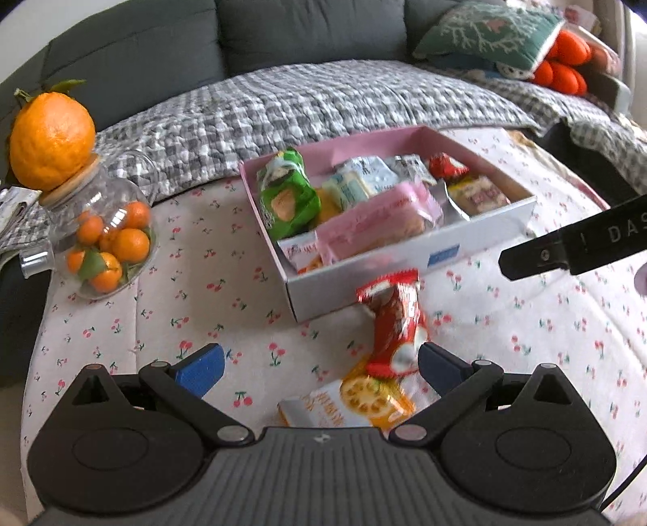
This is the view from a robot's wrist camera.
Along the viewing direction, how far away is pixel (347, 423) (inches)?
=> 6.2 inches.
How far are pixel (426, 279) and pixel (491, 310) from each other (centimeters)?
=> 5.9 centimeters.
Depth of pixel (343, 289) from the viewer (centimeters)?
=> 20.6 centimeters.
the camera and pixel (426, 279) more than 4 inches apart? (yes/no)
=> Yes.
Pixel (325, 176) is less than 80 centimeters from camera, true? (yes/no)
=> Yes.
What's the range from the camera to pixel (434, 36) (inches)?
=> 24.6 inches.
